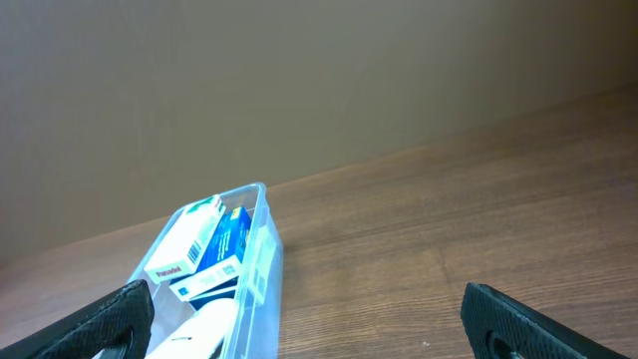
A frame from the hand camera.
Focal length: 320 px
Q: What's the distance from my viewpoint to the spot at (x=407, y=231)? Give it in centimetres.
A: 40.4 centimetres
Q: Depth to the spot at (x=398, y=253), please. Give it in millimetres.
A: 374 millimetres
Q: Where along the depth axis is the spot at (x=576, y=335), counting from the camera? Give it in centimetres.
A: 6.3 centimetres
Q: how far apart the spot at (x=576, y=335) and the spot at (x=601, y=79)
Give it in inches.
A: 26.3 inches
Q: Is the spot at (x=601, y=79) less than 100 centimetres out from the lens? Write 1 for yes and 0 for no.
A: 1
